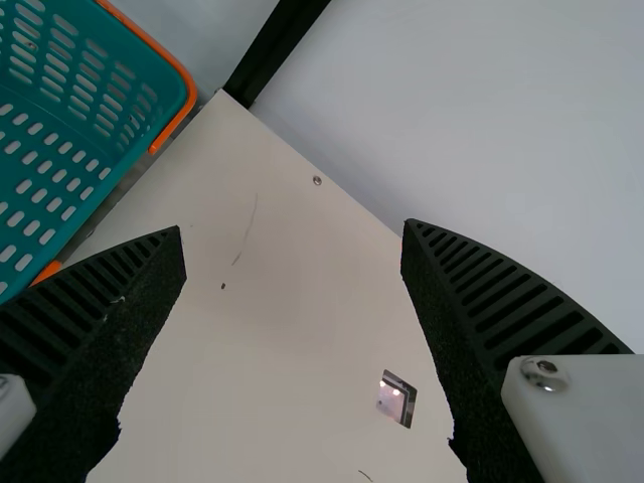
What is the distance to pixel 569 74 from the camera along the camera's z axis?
1.357ft

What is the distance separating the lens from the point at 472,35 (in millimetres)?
414

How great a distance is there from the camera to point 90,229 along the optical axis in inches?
13.96

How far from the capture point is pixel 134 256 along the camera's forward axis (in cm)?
11.2

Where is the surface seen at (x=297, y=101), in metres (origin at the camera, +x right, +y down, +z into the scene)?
(-0.034, -0.183, 0.538)

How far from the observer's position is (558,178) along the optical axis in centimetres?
50.6

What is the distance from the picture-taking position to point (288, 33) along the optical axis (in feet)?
1.42

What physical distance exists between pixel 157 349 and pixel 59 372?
306 mm

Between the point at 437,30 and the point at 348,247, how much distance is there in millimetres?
279

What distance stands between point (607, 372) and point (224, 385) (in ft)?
1.19

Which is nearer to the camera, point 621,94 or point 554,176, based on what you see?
point 621,94

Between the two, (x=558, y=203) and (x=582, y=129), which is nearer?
(x=582, y=129)

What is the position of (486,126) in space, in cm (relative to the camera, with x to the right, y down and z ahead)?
(20.3, -13.5, 48.4)

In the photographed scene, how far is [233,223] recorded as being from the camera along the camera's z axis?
1.454 ft

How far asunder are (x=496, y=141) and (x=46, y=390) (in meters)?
0.52

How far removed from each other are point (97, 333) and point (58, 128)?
51.1 centimetres

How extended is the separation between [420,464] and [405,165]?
0.39 metres

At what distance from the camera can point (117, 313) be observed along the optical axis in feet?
0.30

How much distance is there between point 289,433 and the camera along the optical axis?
1.305 ft

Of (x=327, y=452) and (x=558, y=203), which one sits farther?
(x=558, y=203)

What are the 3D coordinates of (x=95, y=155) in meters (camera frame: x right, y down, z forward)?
(-0.290, -0.101, 0.496)
